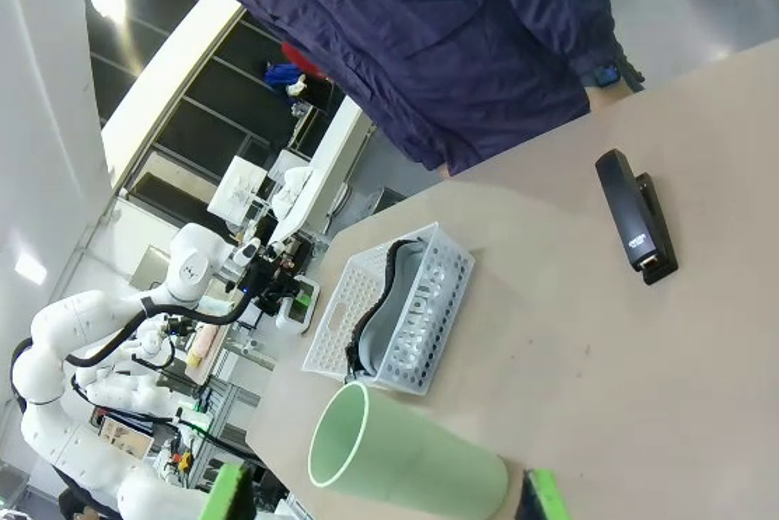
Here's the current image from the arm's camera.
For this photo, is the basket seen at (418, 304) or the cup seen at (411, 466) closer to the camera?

The closer one is the cup.

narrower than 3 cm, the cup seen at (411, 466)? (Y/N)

N

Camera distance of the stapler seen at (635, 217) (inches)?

Its depth is about 14.0 in.

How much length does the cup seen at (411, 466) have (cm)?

Around 17.3 cm, longest side.

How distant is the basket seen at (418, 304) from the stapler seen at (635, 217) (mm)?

Around 294 mm, point to point.

